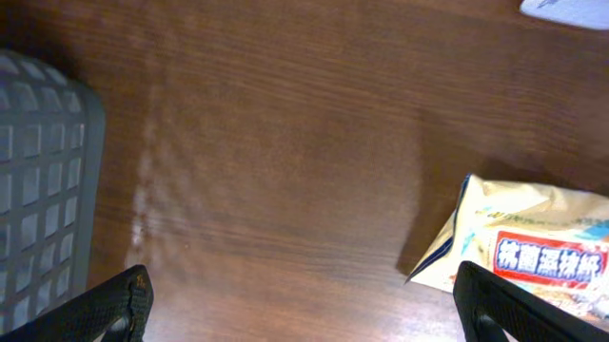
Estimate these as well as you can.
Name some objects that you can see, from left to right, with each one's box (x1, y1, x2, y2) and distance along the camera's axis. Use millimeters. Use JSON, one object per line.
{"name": "gray plastic basket", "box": [0, 49, 105, 332], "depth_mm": 243}
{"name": "white plastic tissue packet", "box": [409, 175, 609, 323], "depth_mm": 273}

